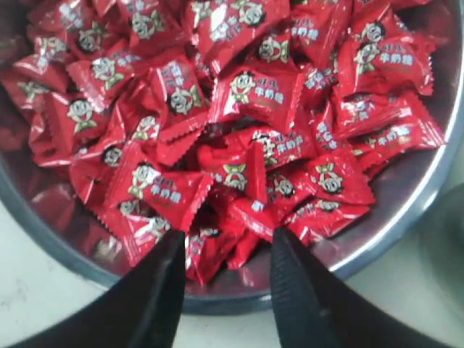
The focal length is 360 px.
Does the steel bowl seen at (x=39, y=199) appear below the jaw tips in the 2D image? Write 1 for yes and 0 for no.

0

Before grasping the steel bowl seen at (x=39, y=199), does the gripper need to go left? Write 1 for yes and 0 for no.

1

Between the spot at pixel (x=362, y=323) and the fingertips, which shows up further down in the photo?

the spot at pixel (x=362, y=323)

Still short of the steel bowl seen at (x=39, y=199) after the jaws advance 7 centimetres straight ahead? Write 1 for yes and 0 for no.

0

